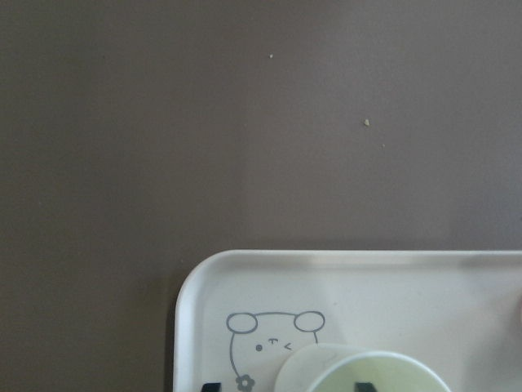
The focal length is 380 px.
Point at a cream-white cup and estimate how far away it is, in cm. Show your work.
Location: (320, 367)
Edges: (281, 367), (427, 367)
Apparent size = 427 − 281 = 146 px
True size ≈ 9.1 cm
Distance from the camera = focal length × true size / apparent size = 380 × 9.1 / 146 = 23.7 cm
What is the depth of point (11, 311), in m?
0.214
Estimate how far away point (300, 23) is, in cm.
27.3
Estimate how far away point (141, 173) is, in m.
0.238
